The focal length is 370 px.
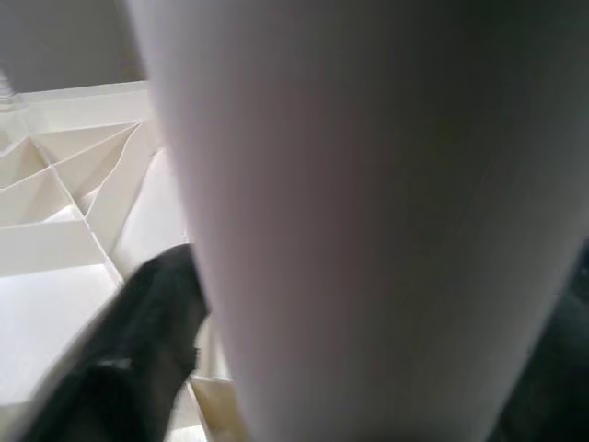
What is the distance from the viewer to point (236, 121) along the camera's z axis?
50 millimetres

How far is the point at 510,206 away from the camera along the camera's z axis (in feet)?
0.161

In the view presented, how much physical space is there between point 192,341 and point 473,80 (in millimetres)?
63

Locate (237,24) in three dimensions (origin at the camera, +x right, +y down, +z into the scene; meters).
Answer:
(-0.007, -0.023, 0.045)

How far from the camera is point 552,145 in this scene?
1.85 inches

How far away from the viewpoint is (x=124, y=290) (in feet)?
0.229

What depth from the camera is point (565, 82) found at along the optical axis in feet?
0.143

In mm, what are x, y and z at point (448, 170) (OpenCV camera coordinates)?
(18, -5, 44)

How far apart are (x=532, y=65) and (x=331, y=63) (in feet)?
0.073

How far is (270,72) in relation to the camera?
45 mm

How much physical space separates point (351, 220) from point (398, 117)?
0.047 feet

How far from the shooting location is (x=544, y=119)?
45 millimetres

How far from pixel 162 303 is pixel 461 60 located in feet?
0.194

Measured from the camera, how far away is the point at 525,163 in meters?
0.047

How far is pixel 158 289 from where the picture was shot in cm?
6.8

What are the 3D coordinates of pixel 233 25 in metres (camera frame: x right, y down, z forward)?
(-0.007, -0.023, 0.045)

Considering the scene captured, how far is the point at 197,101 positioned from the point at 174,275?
0.034 metres
